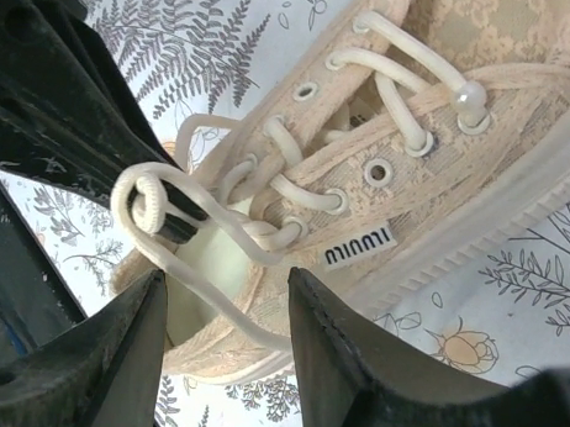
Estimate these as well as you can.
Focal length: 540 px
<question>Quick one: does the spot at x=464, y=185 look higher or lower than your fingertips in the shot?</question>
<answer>higher</answer>
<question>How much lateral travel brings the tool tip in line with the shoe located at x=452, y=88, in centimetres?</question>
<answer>6.5 centimetres right</answer>
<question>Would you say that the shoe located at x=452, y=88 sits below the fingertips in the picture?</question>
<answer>no</answer>
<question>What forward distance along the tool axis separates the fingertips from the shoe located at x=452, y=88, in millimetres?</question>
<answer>44 millimetres</answer>
